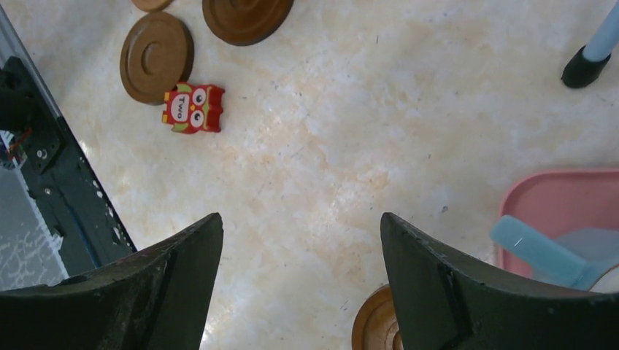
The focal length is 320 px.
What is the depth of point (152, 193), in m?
0.378
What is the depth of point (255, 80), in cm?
32.5
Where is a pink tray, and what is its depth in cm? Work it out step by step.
Pixel: (563, 200)
Edges: (558, 171), (560, 235)
Size in the image = √((560 − 558)² + (235 − 171)²) = 64 px
Physical size ≈ 4.6 cm
Depth = focal length × physical size / size in the image = 320 × 4.6 / 64 = 23.0 cm
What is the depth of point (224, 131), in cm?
33.9
